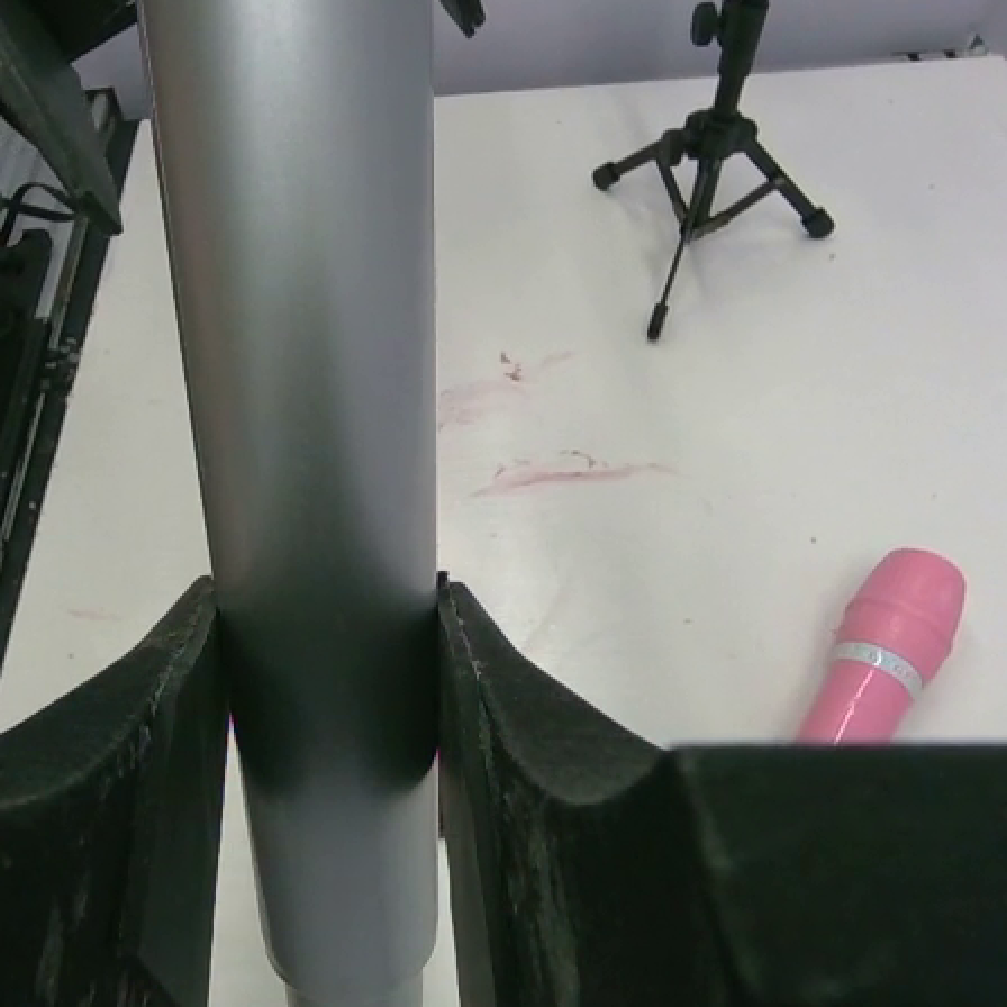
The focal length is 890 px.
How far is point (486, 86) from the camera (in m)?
0.767
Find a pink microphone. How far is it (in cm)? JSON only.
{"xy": [900, 617], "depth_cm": 39.1}
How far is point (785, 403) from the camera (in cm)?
51.5
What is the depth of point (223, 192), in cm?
9.7
